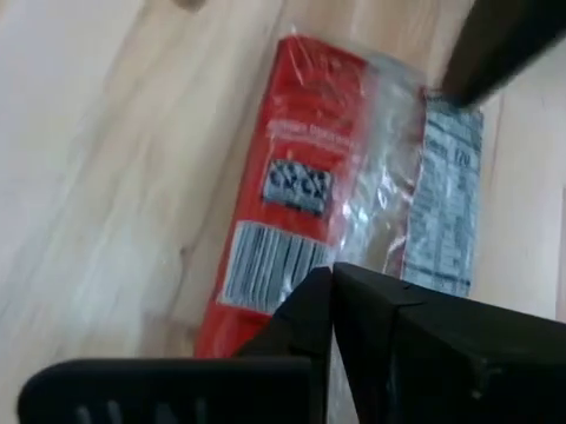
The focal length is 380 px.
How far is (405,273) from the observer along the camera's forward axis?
15.6 cm

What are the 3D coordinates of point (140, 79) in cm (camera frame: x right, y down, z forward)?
(-5.9, -5.5, 15.9)

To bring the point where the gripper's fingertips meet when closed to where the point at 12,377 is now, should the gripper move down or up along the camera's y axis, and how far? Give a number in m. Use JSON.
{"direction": "down", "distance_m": 0.032}

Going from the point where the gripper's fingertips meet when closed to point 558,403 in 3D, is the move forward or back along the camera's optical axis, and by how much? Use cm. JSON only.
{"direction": "back", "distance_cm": 7.5}

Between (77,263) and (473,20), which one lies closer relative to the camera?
(473,20)

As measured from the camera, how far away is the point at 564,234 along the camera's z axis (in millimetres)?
192

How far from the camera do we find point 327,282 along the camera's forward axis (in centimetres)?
9.0

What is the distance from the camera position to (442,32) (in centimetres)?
21.1

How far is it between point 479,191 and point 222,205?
125mm

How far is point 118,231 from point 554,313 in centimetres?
19.8

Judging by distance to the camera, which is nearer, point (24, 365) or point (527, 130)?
point (24, 365)

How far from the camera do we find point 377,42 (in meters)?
0.199

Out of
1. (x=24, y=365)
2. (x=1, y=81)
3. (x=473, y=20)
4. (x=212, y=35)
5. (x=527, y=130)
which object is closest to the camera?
(x=473, y=20)

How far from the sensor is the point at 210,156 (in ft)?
0.515

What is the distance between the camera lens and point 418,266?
158 mm

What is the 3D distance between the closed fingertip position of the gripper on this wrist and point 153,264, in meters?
0.068

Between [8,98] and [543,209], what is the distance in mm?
246

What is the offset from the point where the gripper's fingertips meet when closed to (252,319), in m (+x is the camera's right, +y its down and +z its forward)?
(-0.024, 0.018, 0.024)

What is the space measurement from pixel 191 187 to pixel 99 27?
7.9 centimetres

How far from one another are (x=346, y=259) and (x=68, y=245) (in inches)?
3.99

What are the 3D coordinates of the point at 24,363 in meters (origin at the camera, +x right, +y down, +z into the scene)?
(-0.082, 0.048, 0.122)

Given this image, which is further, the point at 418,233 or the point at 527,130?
the point at 527,130

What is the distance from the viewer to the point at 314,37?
0.189 m

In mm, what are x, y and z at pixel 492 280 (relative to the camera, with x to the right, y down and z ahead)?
(97, 32, 174)

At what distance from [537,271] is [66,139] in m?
0.216

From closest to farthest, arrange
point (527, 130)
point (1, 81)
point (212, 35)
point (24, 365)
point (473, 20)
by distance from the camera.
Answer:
point (473, 20), point (24, 365), point (1, 81), point (212, 35), point (527, 130)

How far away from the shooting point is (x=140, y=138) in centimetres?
15.2
